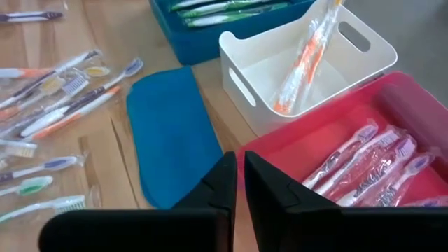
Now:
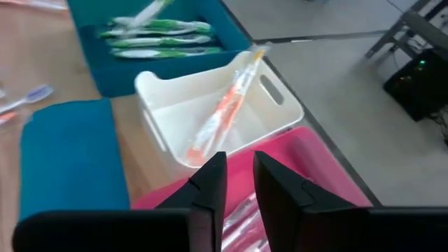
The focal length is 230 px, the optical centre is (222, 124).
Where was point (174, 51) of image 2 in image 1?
[241, 13]
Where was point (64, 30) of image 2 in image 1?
[141, 10]
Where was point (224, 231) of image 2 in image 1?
[316, 181]
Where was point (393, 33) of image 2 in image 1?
out of view
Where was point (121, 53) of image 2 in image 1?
[193, 22]
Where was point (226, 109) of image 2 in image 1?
[309, 61]
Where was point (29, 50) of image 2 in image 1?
[117, 32]
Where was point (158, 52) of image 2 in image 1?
[226, 17]
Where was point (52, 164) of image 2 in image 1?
[155, 126]
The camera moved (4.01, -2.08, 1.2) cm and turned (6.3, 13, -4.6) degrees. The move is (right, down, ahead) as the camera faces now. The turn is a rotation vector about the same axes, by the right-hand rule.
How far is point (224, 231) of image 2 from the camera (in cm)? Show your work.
Match in image 1: (316, 181)
Lens distortion: small
Without the rotation = (316, 181) rotated by (-6.3, -13, 4.6) degrees = (256, 210)
Disparity in x = 256 − 224 = 32 px
Pixels from centre = 256 − 222 = 34 px
Depth = (focal length × move right − pixels from centre × move ahead) / disparity = (230 × 4.01 − 34 × 1.2) / 32 = (922.3 − 40.8) / 32 = 881.5 / 32 = 27.5 cm
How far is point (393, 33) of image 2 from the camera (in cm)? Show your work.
Match in image 1: out of view, so can't triangulate
Depth ≈ 235.0 cm
